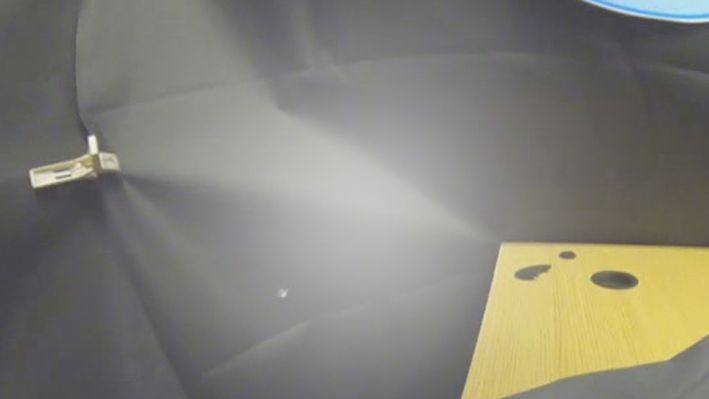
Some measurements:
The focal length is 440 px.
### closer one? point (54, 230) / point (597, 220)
Point (54, 230).

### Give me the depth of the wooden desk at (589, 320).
~34 cm.

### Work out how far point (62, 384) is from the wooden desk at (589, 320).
~50 cm.

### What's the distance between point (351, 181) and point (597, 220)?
~32 cm.

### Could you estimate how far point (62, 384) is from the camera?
~29 cm.

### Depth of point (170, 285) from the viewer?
~46 cm.

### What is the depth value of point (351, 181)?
~53 cm.

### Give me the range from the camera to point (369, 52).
~48 cm.

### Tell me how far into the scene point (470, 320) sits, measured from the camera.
~58 cm.

